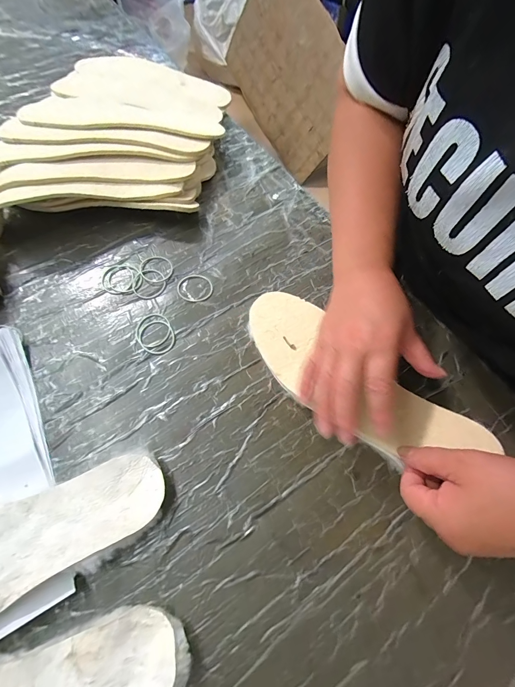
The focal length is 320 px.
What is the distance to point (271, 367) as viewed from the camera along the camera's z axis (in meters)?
0.33

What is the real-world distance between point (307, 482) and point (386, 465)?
81 mm

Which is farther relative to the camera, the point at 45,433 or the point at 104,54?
the point at 104,54

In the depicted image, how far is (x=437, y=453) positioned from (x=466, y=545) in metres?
0.06

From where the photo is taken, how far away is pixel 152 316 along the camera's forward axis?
1.231 feet

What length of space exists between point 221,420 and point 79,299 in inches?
8.93

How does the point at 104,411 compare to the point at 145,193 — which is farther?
the point at 145,193

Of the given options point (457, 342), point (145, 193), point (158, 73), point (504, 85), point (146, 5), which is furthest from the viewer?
point (146, 5)

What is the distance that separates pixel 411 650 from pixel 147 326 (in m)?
0.39

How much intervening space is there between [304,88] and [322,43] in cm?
15.5

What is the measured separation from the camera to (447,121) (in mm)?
208

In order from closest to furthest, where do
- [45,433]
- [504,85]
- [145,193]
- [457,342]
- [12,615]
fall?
[504,85]
[12,615]
[45,433]
[457,342]
[145,193]

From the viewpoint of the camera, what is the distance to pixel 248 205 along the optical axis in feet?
1.47

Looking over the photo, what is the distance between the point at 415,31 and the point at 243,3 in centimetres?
196.7

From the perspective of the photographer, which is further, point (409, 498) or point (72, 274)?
point (72, 274)

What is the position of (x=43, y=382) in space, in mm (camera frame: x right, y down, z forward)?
(-228, 42, 339)

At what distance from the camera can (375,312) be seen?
0.27 m

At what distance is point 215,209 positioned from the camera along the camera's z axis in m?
0.44

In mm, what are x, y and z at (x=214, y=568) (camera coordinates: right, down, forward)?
(-38, 199, 280)

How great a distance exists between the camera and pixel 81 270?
1.302 ft

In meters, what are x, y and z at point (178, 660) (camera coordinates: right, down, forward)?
(-0.060, 0.240, 0.239)

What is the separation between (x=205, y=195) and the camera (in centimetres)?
45.6

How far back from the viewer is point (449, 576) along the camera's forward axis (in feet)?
0.92
